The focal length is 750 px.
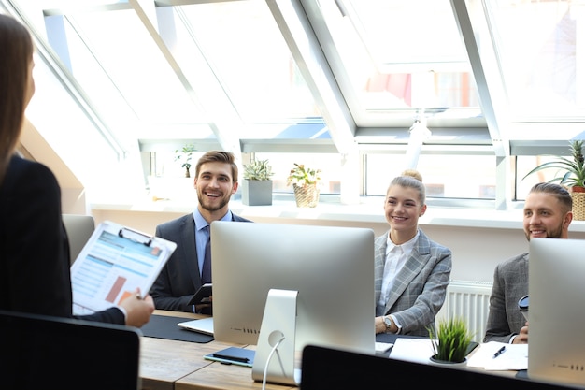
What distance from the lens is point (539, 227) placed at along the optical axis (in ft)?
9.76

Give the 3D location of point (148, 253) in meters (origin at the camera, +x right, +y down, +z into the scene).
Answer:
(-0.37, 0.15, 1.91)

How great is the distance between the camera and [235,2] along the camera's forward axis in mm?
4680

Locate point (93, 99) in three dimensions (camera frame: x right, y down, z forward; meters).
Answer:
(-1.33, -0.64, 5.07)

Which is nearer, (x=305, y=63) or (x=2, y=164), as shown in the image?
(x=2, y=164)

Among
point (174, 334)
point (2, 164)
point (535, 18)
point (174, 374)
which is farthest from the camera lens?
point (535, 18)

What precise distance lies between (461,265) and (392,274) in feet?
3.81

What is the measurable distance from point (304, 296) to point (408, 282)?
3.26 feet

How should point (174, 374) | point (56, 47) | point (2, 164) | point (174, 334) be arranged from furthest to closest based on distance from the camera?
point (56, 47) > point (174, 334) > point (174, 374) > point (2, 164)

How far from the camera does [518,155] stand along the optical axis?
4465mm

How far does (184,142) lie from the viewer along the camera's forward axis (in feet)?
17.5

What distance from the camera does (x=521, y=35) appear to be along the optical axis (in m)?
4.14

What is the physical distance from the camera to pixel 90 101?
5098mm

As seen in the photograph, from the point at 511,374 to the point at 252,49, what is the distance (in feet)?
10.3

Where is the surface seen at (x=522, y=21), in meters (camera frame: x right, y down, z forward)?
(1.25, -0.94, 4.09)

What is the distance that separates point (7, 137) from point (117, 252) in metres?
0.55

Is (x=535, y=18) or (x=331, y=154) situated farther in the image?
(x=331, y=154)

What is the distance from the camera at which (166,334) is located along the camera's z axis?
2.69 meters

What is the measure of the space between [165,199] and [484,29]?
2446 millimetres

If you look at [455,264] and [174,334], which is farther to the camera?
[455,264]

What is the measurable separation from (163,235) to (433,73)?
1995mm

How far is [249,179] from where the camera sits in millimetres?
4832

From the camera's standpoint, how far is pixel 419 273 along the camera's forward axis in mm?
3162
